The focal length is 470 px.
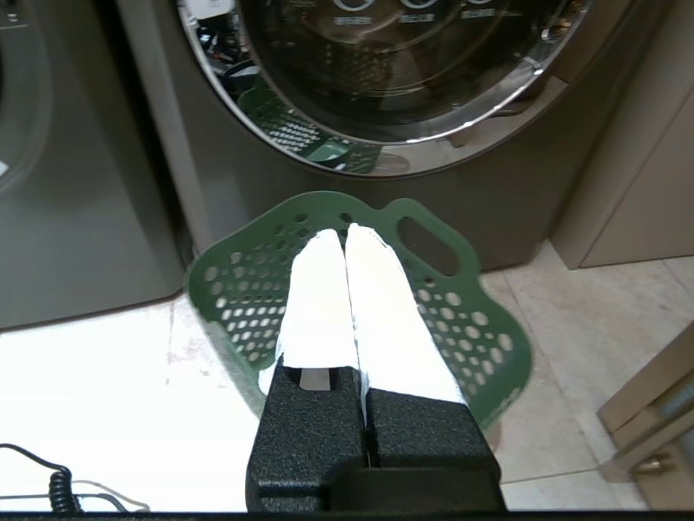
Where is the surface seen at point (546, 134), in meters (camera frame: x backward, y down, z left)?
(-0.689, -0.178, -0.276)

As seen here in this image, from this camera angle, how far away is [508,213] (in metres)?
0.809

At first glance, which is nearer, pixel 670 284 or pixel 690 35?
pixel 690 35

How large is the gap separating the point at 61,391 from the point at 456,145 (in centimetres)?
73.8

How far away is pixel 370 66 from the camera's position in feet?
1.834

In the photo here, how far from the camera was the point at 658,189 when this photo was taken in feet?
2.617

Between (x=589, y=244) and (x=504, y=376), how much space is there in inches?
17.87

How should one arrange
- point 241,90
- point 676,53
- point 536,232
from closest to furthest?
point 241,90
point 676,53
point 536,232

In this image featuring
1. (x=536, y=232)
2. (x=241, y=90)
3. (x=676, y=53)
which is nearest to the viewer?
(x=241, y=90)

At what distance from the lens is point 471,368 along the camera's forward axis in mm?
616

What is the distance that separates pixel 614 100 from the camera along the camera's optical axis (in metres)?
0.685

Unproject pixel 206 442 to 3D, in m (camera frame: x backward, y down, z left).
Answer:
(-0.707, 0.281, 0.221)

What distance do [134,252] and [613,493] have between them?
2.624 ft

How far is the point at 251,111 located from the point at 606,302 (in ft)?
2.377

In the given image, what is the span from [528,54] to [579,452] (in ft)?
1.832

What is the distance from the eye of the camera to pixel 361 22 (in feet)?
1.699

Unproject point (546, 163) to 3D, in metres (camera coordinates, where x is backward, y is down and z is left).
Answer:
(-0.735, -0.146, -0.294)

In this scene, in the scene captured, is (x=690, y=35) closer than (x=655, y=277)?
Yes

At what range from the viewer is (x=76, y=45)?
504mm

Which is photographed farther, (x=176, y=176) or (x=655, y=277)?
(x=655, y=277)

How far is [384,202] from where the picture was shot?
732 mm

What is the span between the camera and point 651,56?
66.9 centimetres

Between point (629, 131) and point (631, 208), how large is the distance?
0.483 feet
